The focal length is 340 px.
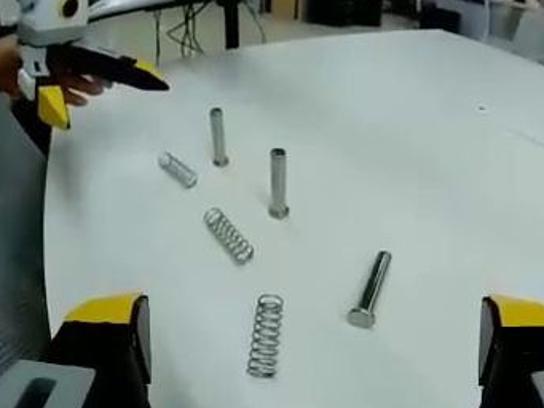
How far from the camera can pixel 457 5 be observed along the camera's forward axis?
319.3cm

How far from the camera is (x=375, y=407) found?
155 millimetres

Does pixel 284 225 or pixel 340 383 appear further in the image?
pixel 284 225

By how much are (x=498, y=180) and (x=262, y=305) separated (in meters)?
0.282

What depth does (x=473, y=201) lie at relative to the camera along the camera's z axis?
284 millimetres

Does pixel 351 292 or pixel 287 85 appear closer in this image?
pixel 351 292

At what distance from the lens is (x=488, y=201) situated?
0.929ft

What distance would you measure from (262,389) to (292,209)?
0.518 feet

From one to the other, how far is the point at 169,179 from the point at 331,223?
165mm

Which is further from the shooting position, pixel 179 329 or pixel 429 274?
pixel 429 274

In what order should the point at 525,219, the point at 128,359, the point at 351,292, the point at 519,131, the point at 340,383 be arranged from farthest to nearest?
1. the point at 519,131
2. the point at 525,219
3. the point at 351,292
4. the point at 340,383
5. the point at 128,359

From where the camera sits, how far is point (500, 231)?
24.9cm

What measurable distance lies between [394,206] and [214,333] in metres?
0.186

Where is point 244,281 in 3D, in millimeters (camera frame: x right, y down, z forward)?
(-19, 54, 232)

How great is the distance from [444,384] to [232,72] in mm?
587

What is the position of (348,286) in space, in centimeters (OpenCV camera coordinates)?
(5.1, 5.8, 22.5)

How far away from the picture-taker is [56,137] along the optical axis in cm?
41.1

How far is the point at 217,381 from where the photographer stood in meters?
0.174

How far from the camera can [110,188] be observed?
31.9cm

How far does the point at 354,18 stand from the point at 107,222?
5050 mm

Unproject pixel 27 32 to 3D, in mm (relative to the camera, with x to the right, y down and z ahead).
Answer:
(-239, -149, 228)

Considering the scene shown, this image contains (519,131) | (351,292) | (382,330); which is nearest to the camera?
(382,330)

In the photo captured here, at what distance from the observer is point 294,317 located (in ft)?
0.679
